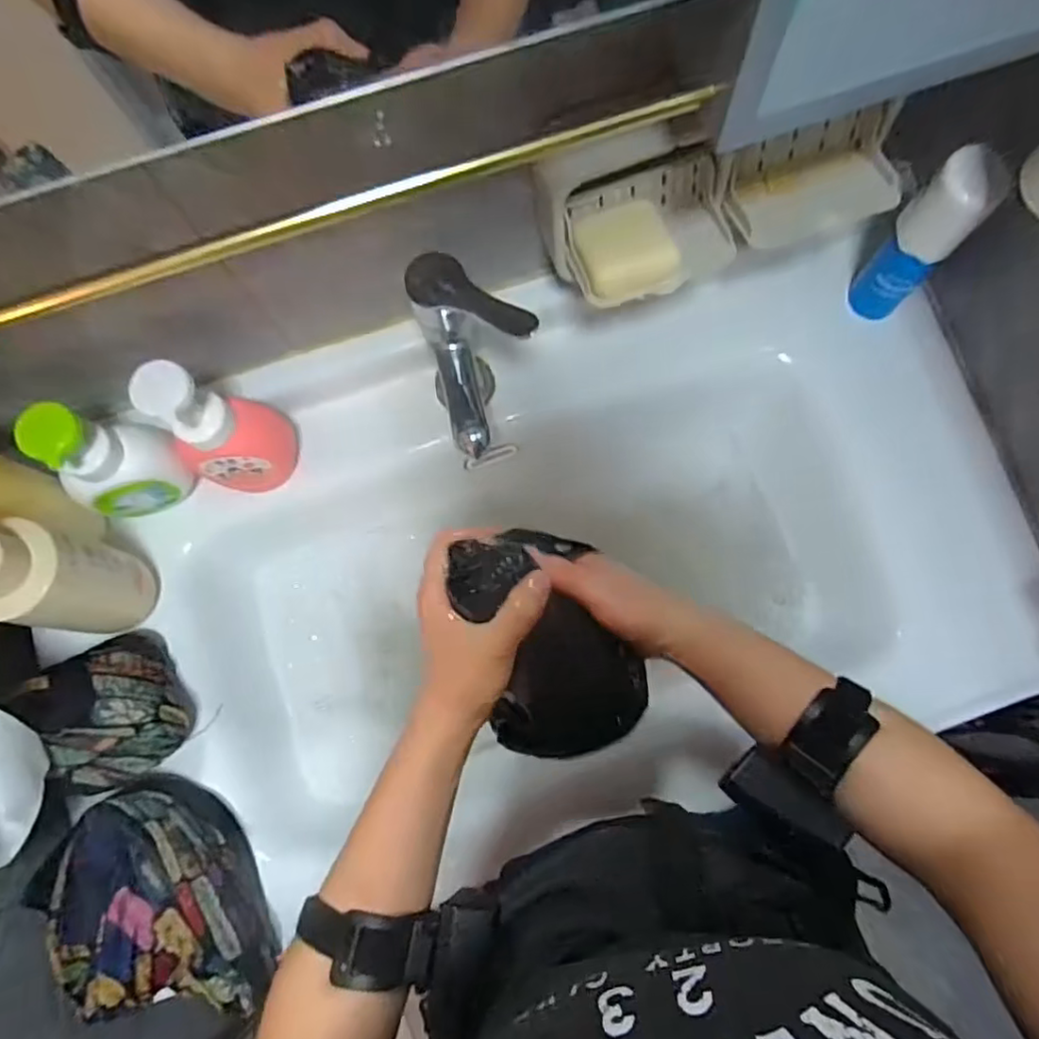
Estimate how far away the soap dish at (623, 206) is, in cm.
44.7
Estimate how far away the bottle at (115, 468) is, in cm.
52.3
